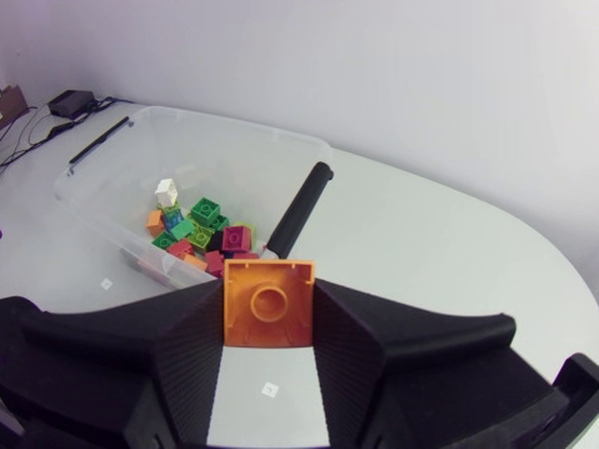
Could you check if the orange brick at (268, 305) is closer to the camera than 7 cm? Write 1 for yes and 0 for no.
0
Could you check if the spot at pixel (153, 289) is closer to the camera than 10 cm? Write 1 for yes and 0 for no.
0
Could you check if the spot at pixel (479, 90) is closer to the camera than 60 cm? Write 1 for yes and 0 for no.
1
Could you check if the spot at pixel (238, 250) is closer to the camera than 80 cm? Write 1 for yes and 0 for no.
1
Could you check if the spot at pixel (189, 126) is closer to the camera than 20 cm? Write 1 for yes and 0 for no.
0
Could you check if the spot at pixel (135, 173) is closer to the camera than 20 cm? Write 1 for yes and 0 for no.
0
